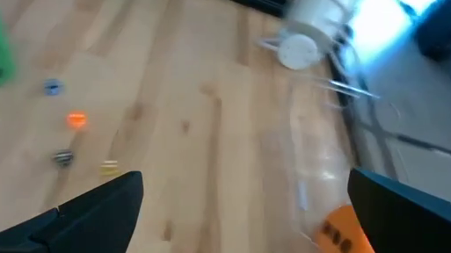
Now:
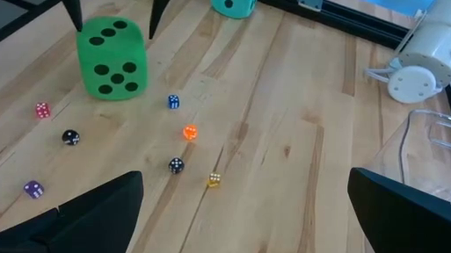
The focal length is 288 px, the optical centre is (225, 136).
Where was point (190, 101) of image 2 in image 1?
[73, 84]
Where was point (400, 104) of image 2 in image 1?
[290, 71]
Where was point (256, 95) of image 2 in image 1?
[150, 72]
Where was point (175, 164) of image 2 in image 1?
[63, 156]
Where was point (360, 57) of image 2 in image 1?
[253, 27]
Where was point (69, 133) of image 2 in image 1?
out of view
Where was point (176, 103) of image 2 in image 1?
[55, 88]
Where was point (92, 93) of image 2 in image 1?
out of view
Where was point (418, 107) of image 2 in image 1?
[305, 73]
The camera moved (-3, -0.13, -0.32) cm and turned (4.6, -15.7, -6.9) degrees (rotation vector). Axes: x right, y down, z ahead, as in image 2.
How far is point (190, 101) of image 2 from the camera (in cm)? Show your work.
Same point in image 1: (73, 84)
Lens distortion: small
Corrected for the turn = (73, 84) rotated by (-4.6, 15.7, 6.9) degrees = (169, 100)
Shift in x = 169 − 190 = -21 px
Pixels from centre = 169 − 225 = -56 px
Depth = (focal length × move right − pixels from centre × move ahead) ÷ shift = (288 × (-3) − (-56) × (-0.32)) ÷ (-21) = (-864 − 17.92) ÷ (-21) = -881.92 ÷ (-21) = 42.0 cm
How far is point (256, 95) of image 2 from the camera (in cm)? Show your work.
Same point in image 1: (150, 72)
Lens distortion: small
Corrected for the turn = (150, 72) rotated by (-4.6, 15.7, 6.9) degrees = (237, 94)
Shift in x = 237 − 256 = -19 px
Pixels from centre = 237 − 225 = 12 px
Depth = (focal length × move right − pixels from centre × move ahead) ÷ shift = (288 × (-3) − 12 × (-0.32)) ÷ (-19) = (-864 − (-3.84)) ÷ (-19) = -860.16 ÷ (-19) = 45.3 cm
